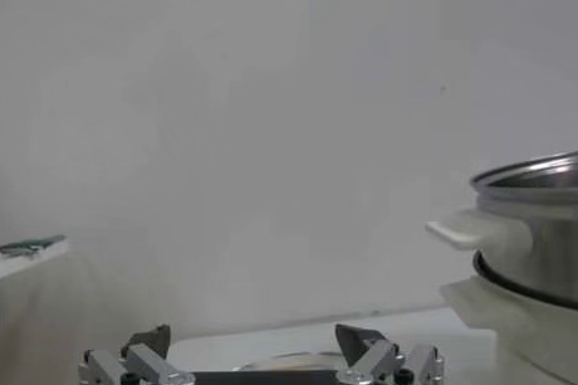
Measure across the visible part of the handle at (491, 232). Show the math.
Physical size ≈ 8.1 cm
Edges: (426, 224), (532, 238)
Apparent size = √((532 − 426)² + (238 − 224)²) = 107 px
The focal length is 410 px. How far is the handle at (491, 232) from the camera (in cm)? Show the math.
Distance from the camera = focal length × physical size / apparent size = 410 × 8.1 / 107 = 31.0 cm
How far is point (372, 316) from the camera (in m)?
0.655
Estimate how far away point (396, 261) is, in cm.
64.3
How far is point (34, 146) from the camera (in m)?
0.705
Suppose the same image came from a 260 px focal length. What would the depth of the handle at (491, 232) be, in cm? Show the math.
Distance from the camera = focal length × physical size / apparent size = 260 × 8.1 / 107 = 19.7 cm
